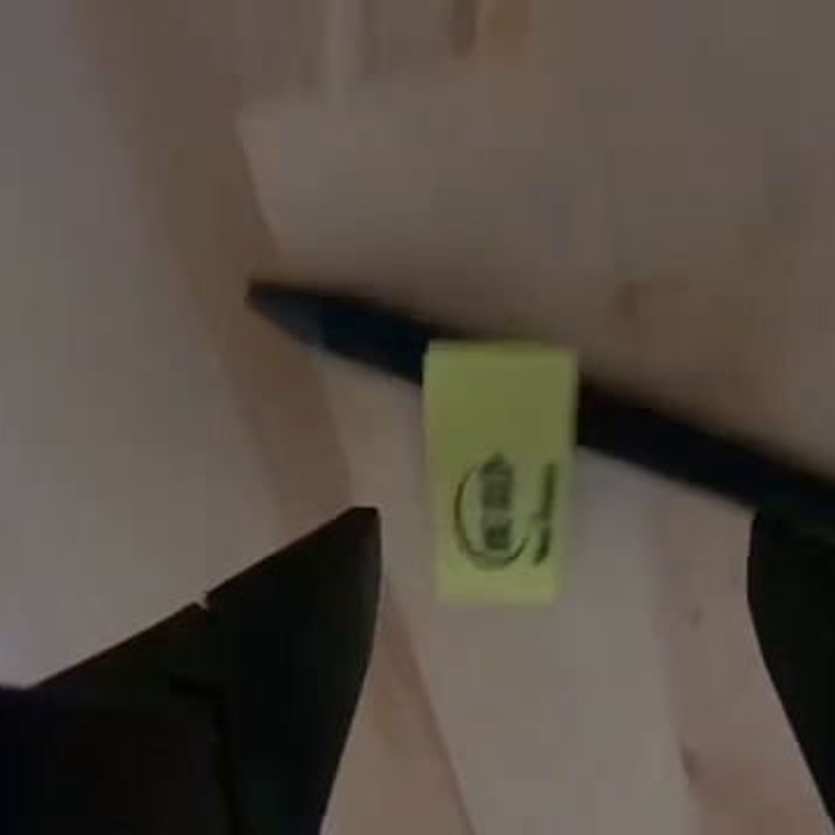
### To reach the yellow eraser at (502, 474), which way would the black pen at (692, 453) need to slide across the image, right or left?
left

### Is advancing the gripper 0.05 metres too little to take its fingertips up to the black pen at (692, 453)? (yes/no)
no

